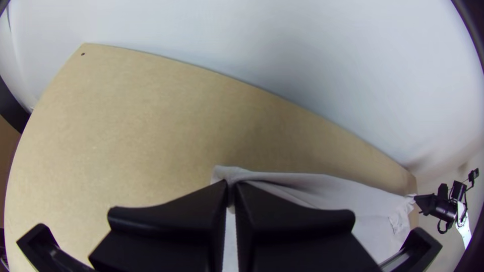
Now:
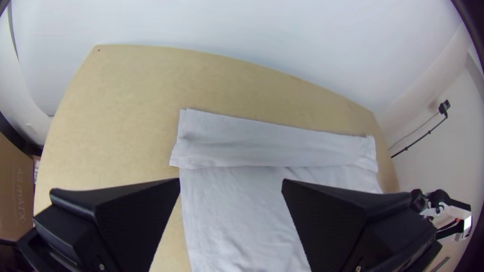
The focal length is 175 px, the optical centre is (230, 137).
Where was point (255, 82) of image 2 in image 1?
[331, 162]
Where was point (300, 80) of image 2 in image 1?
[373, 148]
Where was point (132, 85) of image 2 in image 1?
[111, 155]
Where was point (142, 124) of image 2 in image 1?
hidden
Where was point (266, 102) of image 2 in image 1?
[338, 203]
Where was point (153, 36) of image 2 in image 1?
[171, 41]
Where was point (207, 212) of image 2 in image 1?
out of view
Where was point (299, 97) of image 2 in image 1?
[371, 181]
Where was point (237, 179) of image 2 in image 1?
out of view
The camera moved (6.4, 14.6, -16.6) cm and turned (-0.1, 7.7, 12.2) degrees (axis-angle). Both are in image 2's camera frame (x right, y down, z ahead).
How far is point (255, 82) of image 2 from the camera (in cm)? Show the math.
In image 1: (331, 162)
Lens distortion: too large to triangulate
Depth ≈ 41.9 cm
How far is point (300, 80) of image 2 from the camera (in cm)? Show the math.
In image 1: (373, 148)
Lens distortion: too large to triangulate
Depth ≈ 51.9 cm
